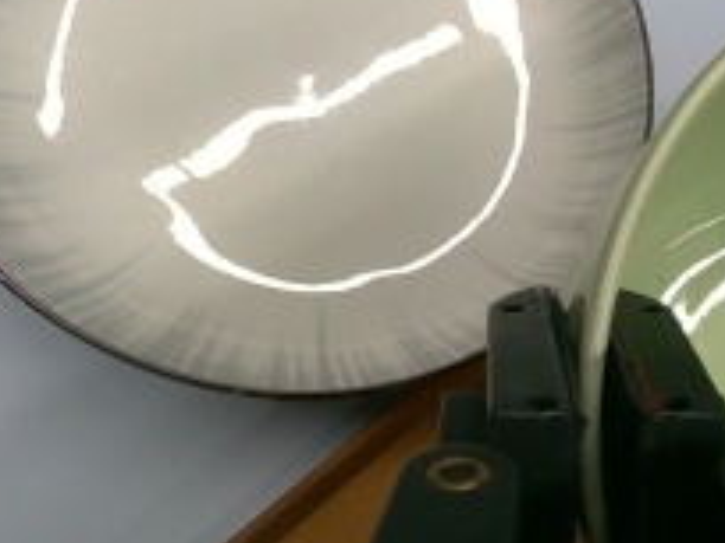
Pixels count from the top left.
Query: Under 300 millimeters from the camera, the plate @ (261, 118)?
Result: yes
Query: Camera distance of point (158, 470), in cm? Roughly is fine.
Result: 20 centimeters
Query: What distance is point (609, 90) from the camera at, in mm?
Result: 213 millimeters
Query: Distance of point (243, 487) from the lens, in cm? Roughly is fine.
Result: 20 centimeters
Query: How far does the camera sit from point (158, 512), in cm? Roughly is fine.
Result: 19 centimeters
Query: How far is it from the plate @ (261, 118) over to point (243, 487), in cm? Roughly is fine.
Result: 10 centimeters
